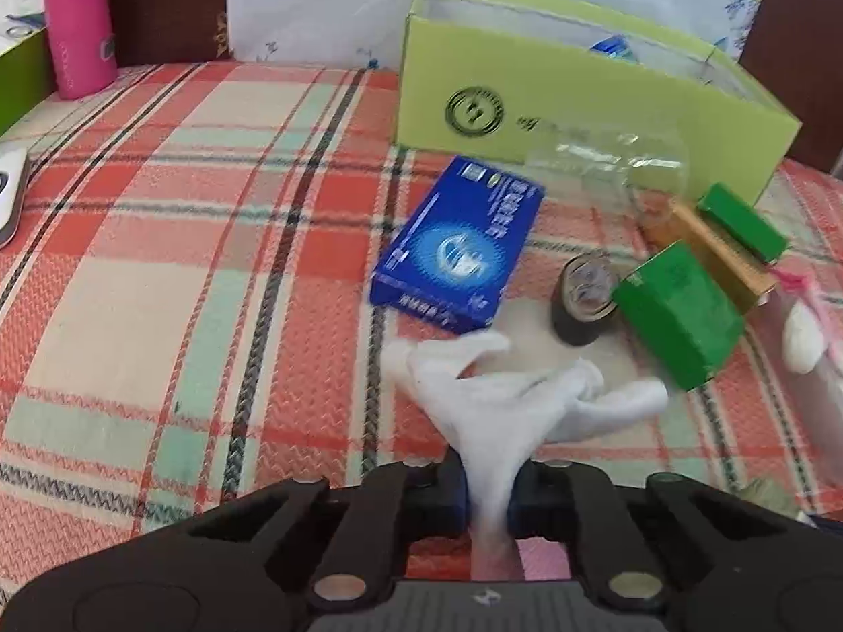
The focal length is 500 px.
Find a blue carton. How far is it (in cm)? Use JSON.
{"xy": [446, 269], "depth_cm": 22.0}
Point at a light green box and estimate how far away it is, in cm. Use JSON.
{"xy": [498, 60], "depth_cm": 25.9}
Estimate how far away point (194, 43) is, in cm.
35.3
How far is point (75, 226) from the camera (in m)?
0.205
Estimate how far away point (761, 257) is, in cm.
26.8
